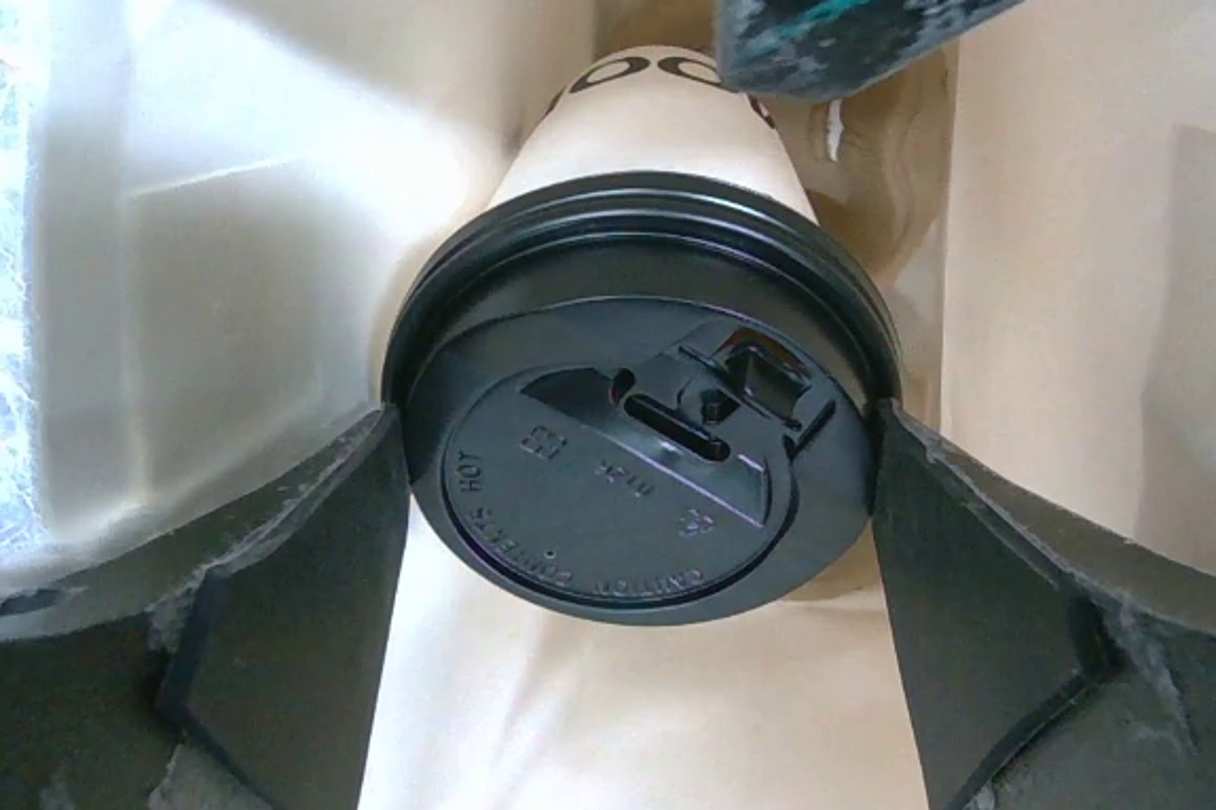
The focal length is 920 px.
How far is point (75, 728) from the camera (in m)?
0.060
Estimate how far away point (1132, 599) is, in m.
0.074
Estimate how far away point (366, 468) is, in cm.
12.0
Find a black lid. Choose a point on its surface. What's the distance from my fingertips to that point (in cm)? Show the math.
Where the fingertips would meet: pixel (643, 430), depth ≈ 15.0 cm
Black lid: pixel (641, 366), depth ≈ 12.7 cm
Ahead = object depth - fingertip depth = 12.7 - 15.0 = -2.3 cm
Right of the fingertips ≈ 0.0 cm
Down from the fingertips ≈ -1.1 cm
Total distance = √(ahead² + right² + down²) = √((-2.3)² + 0.0² + (-1.1)²) = 2.5 cm
